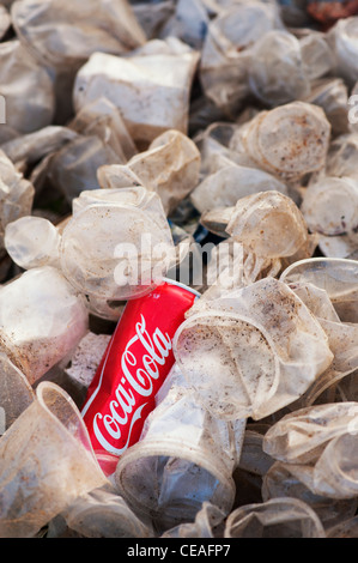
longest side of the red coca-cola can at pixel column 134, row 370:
12.0 centimetres.
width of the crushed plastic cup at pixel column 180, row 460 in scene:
6.0 centimetres.
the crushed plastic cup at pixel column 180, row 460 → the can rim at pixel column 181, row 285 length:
11.2 centimetres.
